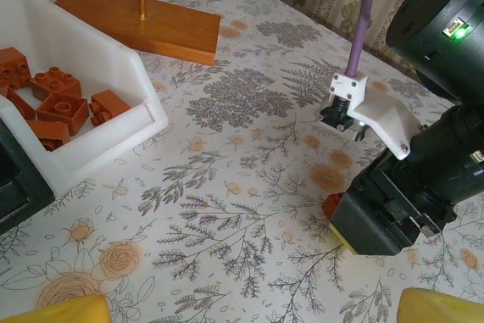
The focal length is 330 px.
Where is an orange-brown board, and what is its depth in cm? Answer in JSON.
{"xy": [175, 30], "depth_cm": 44.4}
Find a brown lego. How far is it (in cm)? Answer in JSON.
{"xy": [107, 106], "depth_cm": 29.4}
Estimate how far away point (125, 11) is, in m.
0.447
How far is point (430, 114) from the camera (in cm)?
50.4
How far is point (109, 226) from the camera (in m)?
0.258
